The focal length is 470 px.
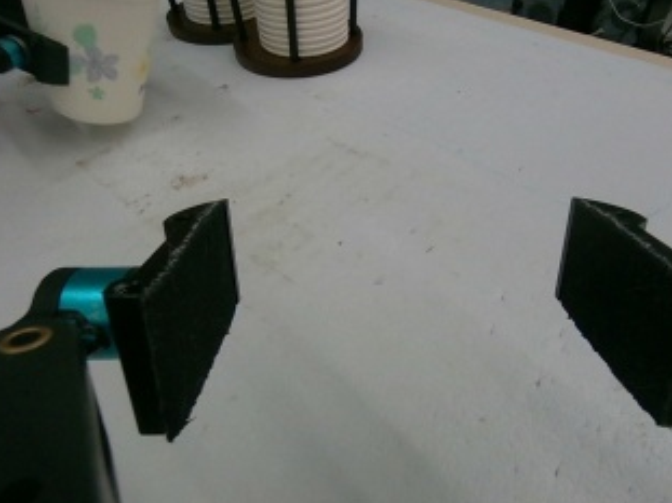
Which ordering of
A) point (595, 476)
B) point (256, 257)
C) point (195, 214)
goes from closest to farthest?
point (195, 214), point (595, 476), point (256, 257)

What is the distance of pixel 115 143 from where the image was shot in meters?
0.313

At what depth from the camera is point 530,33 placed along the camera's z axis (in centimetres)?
40.3

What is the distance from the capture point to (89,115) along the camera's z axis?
11.58 inches

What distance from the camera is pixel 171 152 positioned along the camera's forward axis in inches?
11.94

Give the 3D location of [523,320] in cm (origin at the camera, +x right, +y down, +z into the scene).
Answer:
(8.1, 3.0, 19.7)

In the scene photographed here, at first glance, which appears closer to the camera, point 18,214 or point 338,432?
point 338,432

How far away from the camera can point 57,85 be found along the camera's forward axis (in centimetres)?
27.2

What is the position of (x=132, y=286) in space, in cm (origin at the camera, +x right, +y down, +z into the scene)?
(-3.2, 0.5, 7.5)

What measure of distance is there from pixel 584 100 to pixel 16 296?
14.22 inches

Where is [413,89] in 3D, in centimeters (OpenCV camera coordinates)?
(5.8, -11.9, 34.4)

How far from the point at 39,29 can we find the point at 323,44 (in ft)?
0.608

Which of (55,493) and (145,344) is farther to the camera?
(145,344)

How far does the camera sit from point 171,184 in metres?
0.279

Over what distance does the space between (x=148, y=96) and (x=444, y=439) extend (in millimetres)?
320

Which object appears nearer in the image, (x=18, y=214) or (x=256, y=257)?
(x=256, y=257)

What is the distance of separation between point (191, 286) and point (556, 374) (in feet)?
0.495

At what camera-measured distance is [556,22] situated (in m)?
1.371

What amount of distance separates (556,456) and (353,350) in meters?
0.083

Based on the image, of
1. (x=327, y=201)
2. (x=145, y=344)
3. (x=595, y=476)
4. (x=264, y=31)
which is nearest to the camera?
(x=145, y=344)

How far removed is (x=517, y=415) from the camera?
0.554ft

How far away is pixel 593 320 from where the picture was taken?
95 mm

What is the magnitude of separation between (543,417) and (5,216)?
288 millimetres
